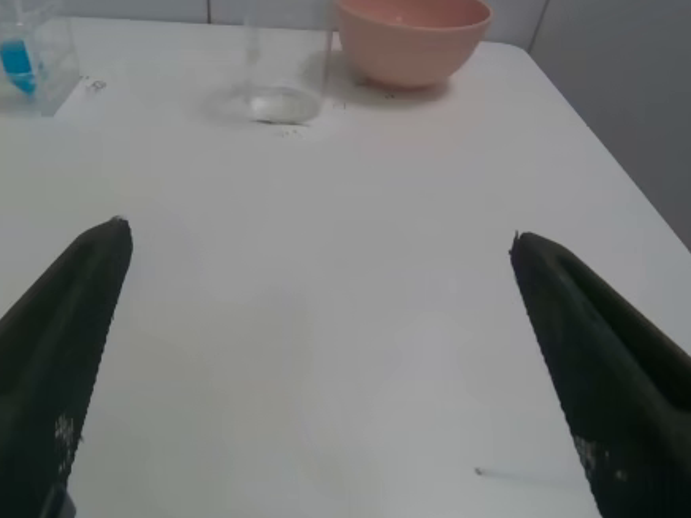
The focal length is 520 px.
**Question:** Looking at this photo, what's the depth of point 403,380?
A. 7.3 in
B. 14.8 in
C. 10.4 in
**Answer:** C

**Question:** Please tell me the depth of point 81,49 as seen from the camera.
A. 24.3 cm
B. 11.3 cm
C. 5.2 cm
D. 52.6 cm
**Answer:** D

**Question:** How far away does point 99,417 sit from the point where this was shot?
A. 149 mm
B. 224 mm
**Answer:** B

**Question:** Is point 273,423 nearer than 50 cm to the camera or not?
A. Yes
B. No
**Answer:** A

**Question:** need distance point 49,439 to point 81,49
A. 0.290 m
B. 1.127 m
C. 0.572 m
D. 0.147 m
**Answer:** C

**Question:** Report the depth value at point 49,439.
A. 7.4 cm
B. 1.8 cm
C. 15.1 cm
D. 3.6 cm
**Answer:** A

